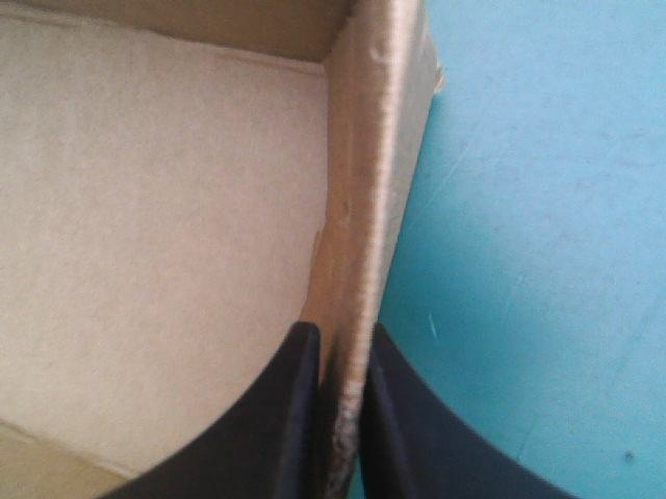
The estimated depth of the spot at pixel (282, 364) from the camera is 9.7 cm.
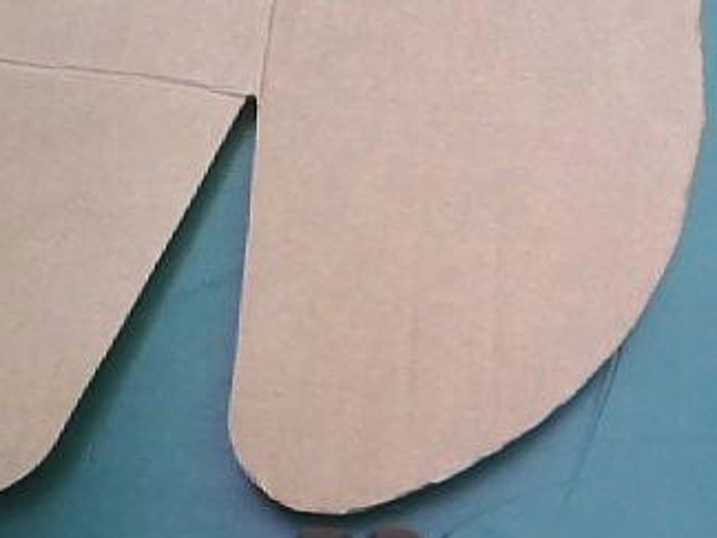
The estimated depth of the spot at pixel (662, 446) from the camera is 20.9 cm.
